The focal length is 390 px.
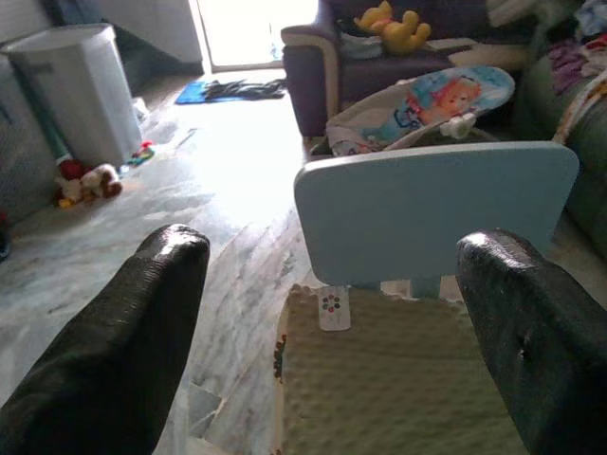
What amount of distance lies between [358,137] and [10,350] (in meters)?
1.29

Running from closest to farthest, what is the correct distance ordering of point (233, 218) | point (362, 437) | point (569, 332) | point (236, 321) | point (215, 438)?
1. point (569, 332)
2. point (362, 437)
3. point (215, 438)
4. point (236, 321)
5. point (233, 218)

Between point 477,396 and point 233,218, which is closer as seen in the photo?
point 477,396

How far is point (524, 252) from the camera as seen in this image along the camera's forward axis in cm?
8.0

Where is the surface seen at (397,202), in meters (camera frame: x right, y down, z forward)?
(0.115, -0.036, 0.505)

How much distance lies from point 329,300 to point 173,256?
479mm

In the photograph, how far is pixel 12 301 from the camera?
3.991ft

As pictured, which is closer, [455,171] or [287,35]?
[455,171]

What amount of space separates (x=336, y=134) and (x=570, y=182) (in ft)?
3.33

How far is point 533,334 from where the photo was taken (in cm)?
6.9

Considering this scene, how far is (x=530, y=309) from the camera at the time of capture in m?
0.07

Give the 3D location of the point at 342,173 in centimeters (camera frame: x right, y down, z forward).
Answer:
(4.2, -6.9, 48.2)

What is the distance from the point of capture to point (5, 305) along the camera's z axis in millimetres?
1208

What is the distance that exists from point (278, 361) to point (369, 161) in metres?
0.29

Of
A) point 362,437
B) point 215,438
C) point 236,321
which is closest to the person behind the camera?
point 362,437

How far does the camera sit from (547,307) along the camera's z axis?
0.07 meters

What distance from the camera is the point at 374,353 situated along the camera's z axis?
519mm

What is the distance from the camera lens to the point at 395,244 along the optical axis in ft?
1.77

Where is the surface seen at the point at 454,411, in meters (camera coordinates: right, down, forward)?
(0.176, 0.220, 0.470)

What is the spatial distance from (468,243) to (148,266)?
0.240ft

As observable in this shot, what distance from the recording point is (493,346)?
8.6 cm

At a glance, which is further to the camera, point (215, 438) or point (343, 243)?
point (215, 438)

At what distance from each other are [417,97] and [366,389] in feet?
4.33
